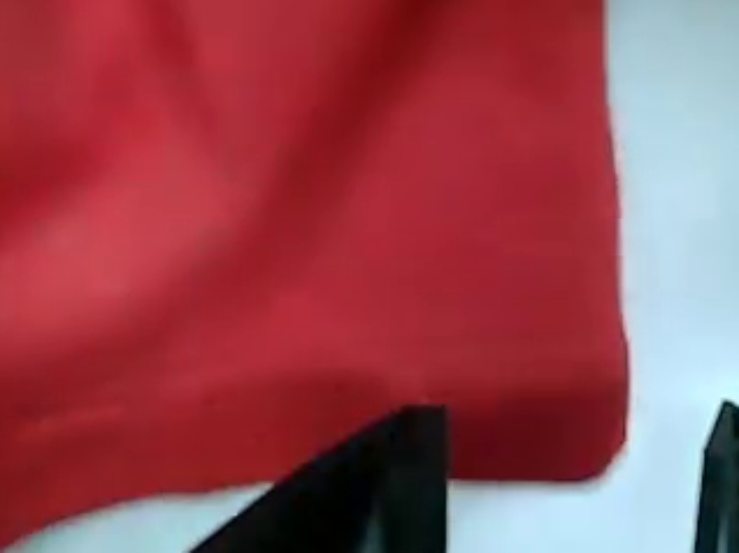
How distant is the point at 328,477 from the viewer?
0.121m

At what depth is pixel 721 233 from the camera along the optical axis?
0.129 metres

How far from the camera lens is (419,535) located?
5.04 inches

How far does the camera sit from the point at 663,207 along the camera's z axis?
5.04 inches

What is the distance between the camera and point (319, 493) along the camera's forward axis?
11.8 centimetres

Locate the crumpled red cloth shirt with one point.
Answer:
[219, 131]

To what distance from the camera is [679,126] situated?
123mm

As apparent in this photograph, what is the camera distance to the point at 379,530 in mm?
119

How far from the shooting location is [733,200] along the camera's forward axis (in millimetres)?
127
